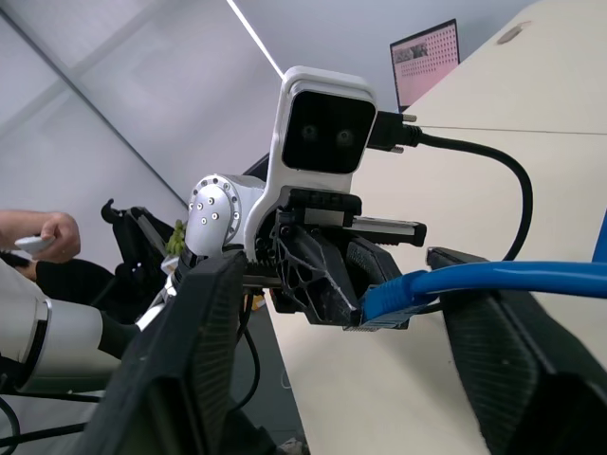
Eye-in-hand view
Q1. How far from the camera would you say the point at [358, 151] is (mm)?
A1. ~176 millimeters

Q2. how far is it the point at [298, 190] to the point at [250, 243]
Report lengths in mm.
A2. ~38 millimeters

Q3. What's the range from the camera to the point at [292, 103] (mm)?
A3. ~159 millimeters

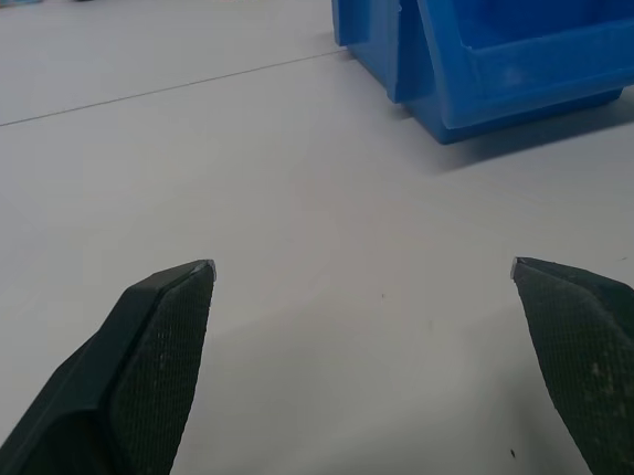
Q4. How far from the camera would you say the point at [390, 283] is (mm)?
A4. ~143 millimeters

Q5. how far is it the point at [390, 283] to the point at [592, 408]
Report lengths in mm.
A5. ~77 millimeters

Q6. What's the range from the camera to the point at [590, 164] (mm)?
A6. ~181 millimeters

